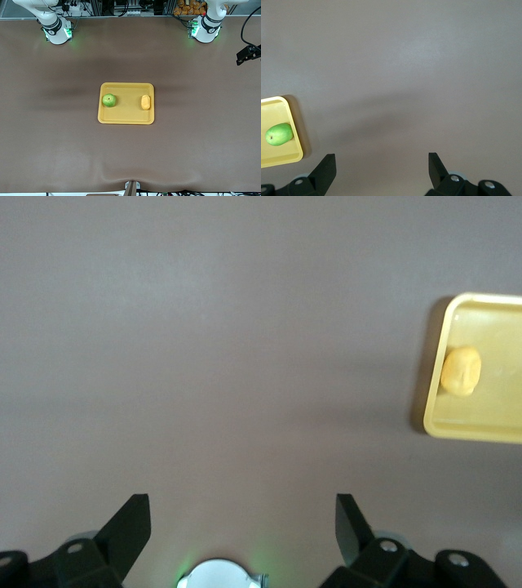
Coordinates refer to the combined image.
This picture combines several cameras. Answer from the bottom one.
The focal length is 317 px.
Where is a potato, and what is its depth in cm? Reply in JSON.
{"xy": [462, 369], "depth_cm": 55.3}
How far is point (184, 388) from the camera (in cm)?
60.8
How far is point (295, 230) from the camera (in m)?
0.542
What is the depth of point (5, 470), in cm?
65.9
